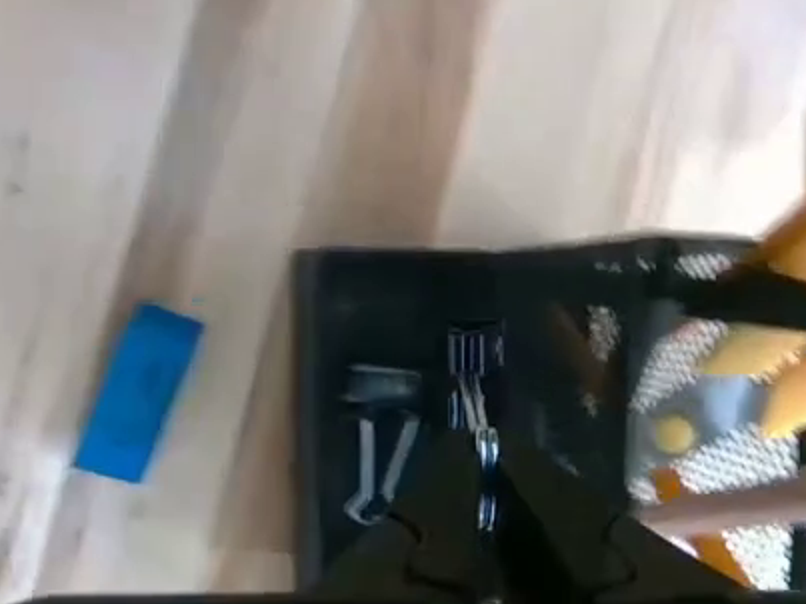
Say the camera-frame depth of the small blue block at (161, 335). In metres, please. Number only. 0.181
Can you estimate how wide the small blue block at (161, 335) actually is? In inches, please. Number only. 0.7
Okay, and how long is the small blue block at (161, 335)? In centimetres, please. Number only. 4.8
